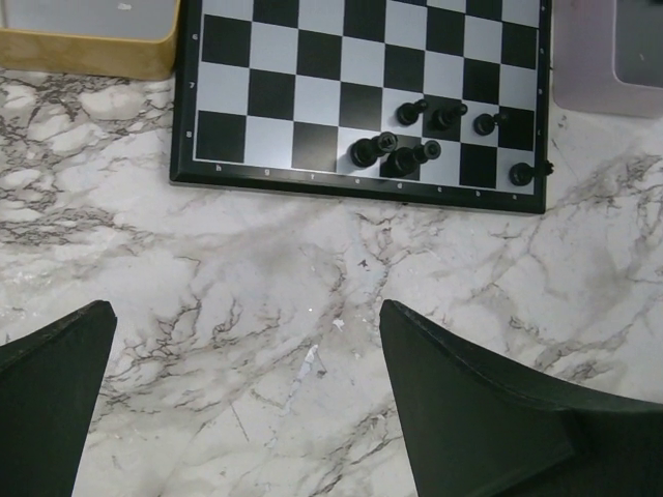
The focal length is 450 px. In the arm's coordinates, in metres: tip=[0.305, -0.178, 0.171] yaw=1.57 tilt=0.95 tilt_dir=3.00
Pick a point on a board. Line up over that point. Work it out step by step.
Board: pixel (300, 69)
Going straight down, the gripper lands at: (208, 297)
Error right in the image ≈ 0.059 m
Error up in the image ≈ 0.152 m
Image right, in the arm's axes = (cos(yaw), sin(yaw)) = (cos(1.57), sin(1.57)) = (0.001, 1.000)
Image up, in the arm's axes = (-sin(yaw), cos(yaw)) = (-1.000, 0.001)
Move = error right × image right + error up × image up = 0.059 × (0.001, 1.000) + 0.152 × (-1.000, 0.001) = (-0.152, 0.059) m
New position = tip + move = (0.305, -0.178) + (-0.152, 0.059) = (0.153, -0.119) m
Length of the move = √((-0.152)² + 0.059²) = 0.163 m
Lined up before moving (within 0.02 m)? 0.163 ≥ 0.02, so no
